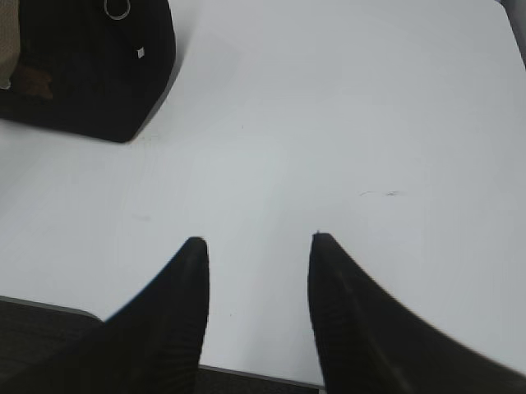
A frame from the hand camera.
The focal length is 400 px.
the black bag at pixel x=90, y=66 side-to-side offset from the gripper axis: left 15 centimeters
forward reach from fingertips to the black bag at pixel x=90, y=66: 30 centimeters
